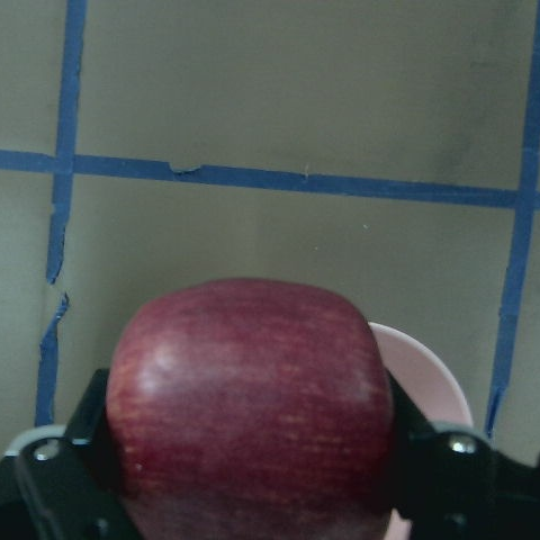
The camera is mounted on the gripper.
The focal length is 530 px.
1. Along the viewing direction, how far away is the apple (millimeters)? A rough figure will do.
Approx. 114 mm
